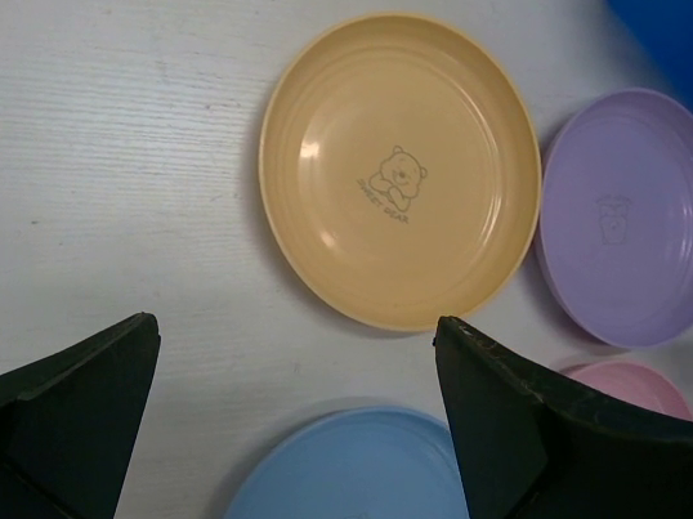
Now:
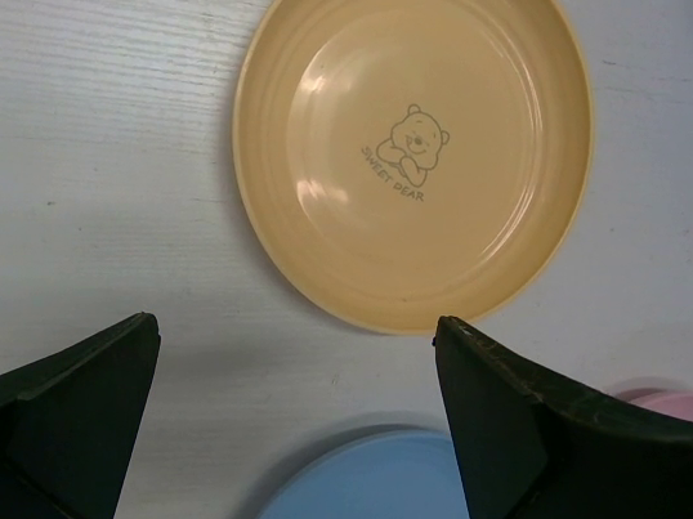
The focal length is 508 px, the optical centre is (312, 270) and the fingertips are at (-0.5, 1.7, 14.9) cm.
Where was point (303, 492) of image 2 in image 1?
[284, 470]
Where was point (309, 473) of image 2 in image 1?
[289, 448]
